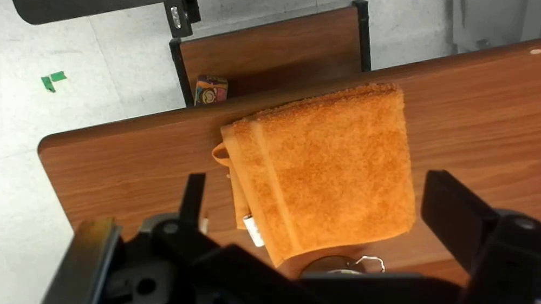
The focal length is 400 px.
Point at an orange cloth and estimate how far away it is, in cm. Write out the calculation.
Pixel: (319, 151)
Edge pixels: (244, 194), (408, 153)
Span in pixels = √((408 − 244)² + (194 − 153)²) = 169 px
Real span ≈ 17.6 cm
Depth = focal length × real span / span in pixels = 400 × 17.6 / 169 = 41.7 cm
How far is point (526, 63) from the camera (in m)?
0.400
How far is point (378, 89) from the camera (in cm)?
38.4
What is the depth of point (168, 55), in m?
1.134
